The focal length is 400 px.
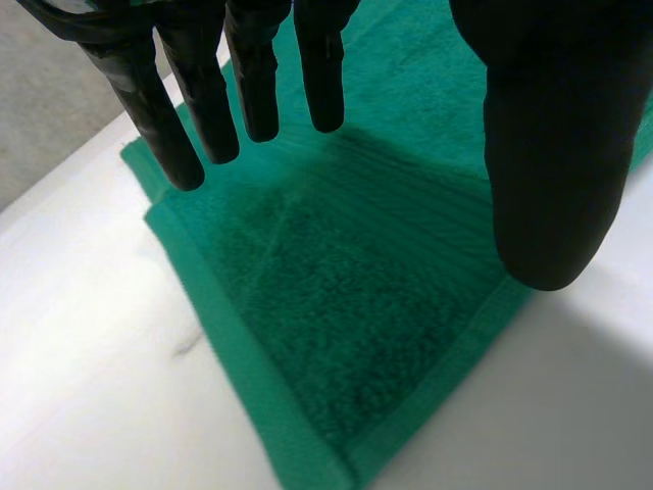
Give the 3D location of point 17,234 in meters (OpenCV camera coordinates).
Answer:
(-0.379, -0.017, 0.485)

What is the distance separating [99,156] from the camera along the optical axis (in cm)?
53.0

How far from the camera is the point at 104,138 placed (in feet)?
1.872

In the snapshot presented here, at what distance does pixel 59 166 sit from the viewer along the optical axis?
58.4 cm

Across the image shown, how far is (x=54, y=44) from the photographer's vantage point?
0.543 meters

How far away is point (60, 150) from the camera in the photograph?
59.9 cm

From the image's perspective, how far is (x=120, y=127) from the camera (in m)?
0.567

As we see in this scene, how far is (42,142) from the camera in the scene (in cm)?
58.4

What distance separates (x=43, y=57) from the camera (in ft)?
1.782

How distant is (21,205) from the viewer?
545mm
